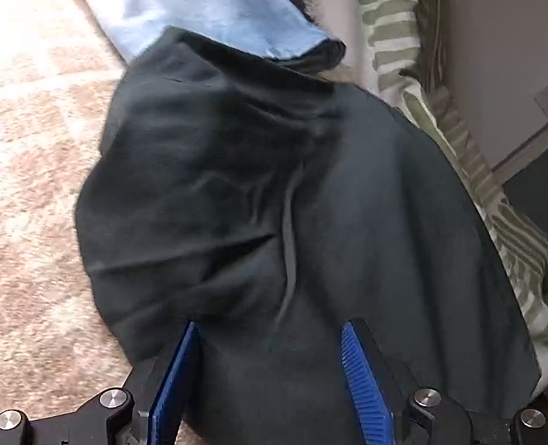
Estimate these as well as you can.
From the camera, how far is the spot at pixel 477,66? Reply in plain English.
The spot at pixel 477,66 sits 122.0 centimetres from the camera.
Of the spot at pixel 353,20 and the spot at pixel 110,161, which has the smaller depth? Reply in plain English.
Comparing the spot at pixel 353,20 and the spot at pixel 110,161, the smaller distance from the camera belongs to the spot at pixel 110,161.
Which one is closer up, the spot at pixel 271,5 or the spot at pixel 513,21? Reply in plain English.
Of the spot at pixel 271,5 and the spot at pixel 513,21, nearest the camera position is the spot at pixel 271,5.
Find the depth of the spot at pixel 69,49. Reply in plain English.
The z-distance from the camera to the spot at pixel 69,49 is 19.8 centimetres.
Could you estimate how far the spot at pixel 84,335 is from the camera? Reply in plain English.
By my estimate, the spot at pixel 84,335 is 11.8 centimetres from the camera.
